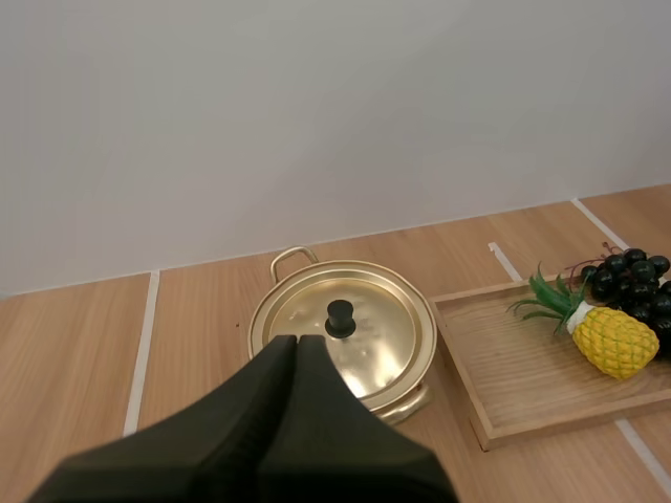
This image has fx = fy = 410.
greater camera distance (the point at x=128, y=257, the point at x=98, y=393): The point at x=128, y=257
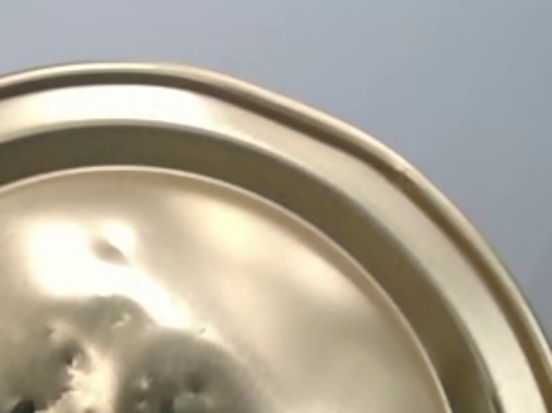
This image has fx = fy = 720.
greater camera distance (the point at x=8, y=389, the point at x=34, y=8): The point at x=34, y=8
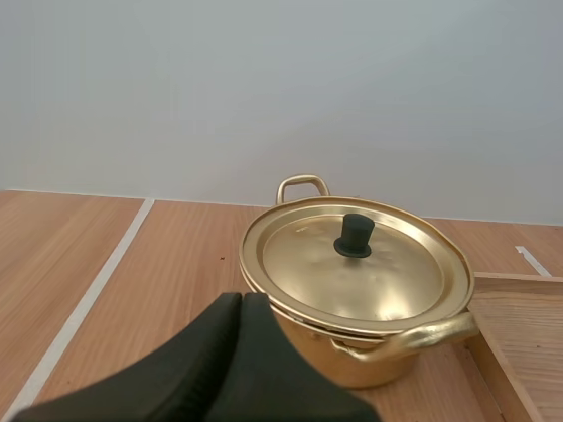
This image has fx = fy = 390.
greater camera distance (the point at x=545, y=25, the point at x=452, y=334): The point at x=545, y=25
